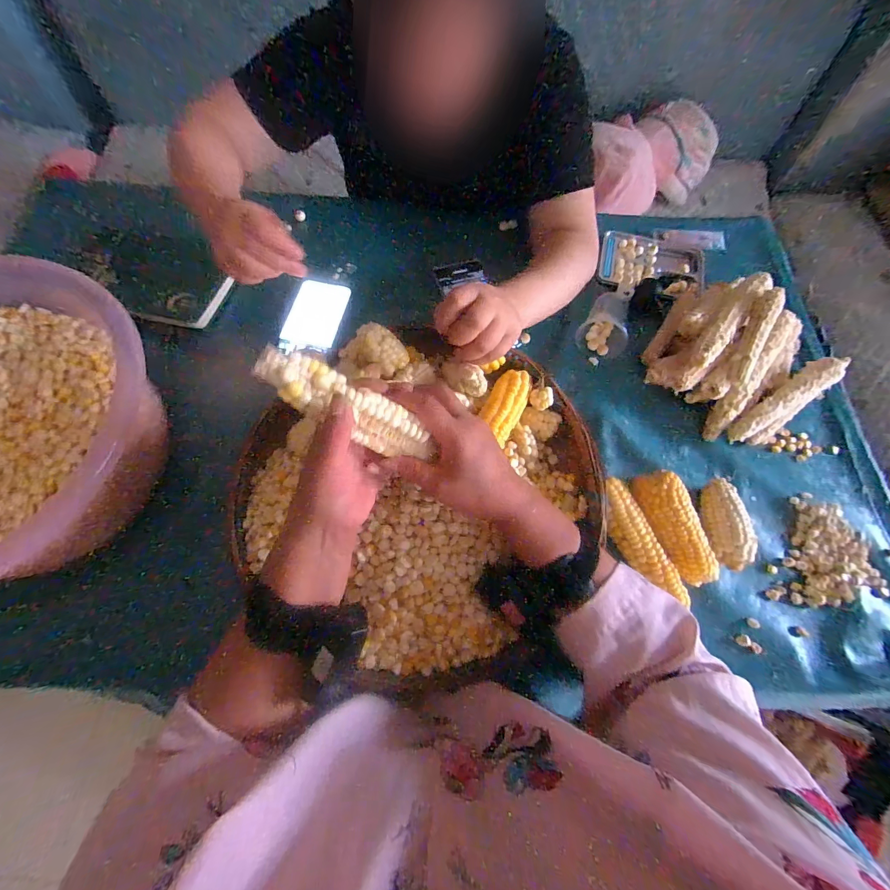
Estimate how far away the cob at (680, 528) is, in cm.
42.0
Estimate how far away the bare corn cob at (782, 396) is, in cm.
48.2
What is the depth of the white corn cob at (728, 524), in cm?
42.7
